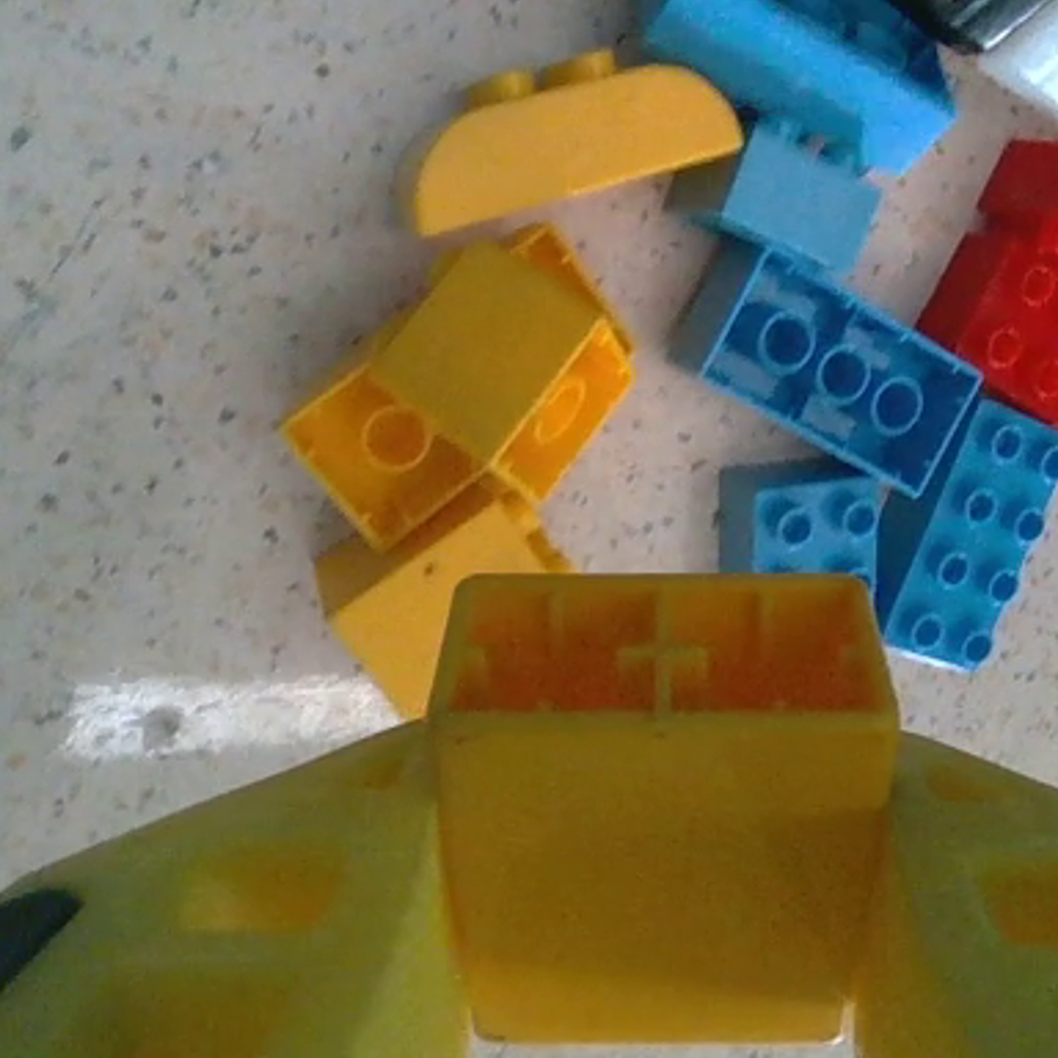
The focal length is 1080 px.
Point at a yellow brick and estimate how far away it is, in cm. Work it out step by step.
Location: (662, 748)
Edges: (442, 808), (883, 808)
Span in the image = 883 - 442 = 441 px
Physical span ≈ 3.1 cm
Depth = focal length * physical span / span in the image = 1080 * 3.1 / 441 = 7.6 cm
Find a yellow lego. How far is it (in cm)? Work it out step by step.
Location: (582, 128)
Edges: (413, 170), (714, 88)
Span in the image = sqrt((714 - 413)^2 + (170 - 88)^2) = 312 px
Physical span ≈ 5.7 cm
Depth = focal length * physical span / span in the image = 1080 * 5.7 / 312 = 19.7 cm
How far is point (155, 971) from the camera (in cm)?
5.7
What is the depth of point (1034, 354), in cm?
25.1
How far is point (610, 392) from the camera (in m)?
0.203
